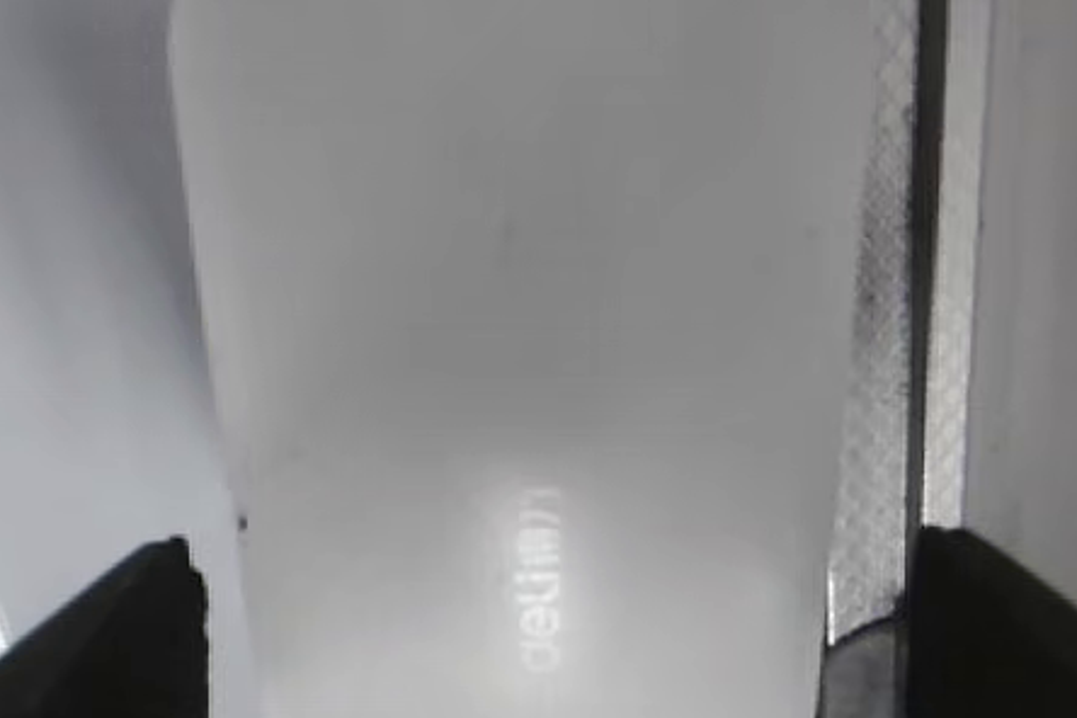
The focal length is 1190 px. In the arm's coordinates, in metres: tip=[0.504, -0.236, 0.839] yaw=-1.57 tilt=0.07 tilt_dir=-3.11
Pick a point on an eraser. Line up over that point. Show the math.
Eraser: at (537, 416)
Spot straight below the gripper: (551, 593)
Error right in the image ≈ -0.001 m
Error up in the image ≈ 0.021 m
Image right, in the arm's axes = (cos(yaw), sin(yaw)) = (cos(-1.57), sin(-1.57)) = (0.001, -1.000)
Image up, in the arm's axes = (-sin(yaw), cos(yaw)) = (1.000, 0.001)
Move = error right * image right + error up * image up = -0.001 * (0.001, -1.000) + 0.021 * (1.000, 0.001) = (0.021, 0.001) m
New position = tip + move = (0.504, -0.236) + (0.021, 0.001) = (0.525, -0.235) m
Length of the move = sqrt(0.021^2 + 0.001^2) = 0.021 m
Lined up to begin with (within 0.02 m)? 0.021 >= 0.02, so no
